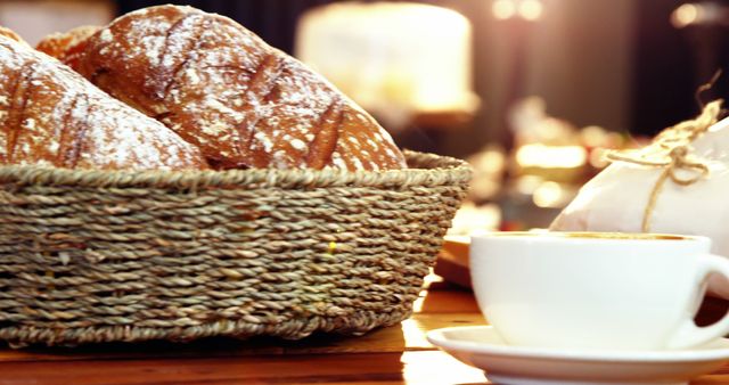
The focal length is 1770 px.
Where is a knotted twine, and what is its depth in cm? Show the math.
Pixel: (672, 155)
Edges: (641, 230), (722, 100)
Apparent size = √((722 - 641)² + (230 - 100)²) = 153 px
Real size ≈ 8.2 cm
Depth = focal length · real size / apparent size = 1770 · 8.2 / 153 = 94.9 cm
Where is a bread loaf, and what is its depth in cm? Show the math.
Pixel: (231, 92)
Edges: (90, 38), (404, 163)
Apparent size = √((404 - 90)² + (163 - 38)²) = 338 px
Real size ≈ 18.2 cm
Depth = focal length · real size / apparent size = 1770 · 18.2 / 338 = 95.3 cm
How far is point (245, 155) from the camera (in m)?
0.922
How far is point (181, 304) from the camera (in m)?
0.846
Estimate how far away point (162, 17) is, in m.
0.992
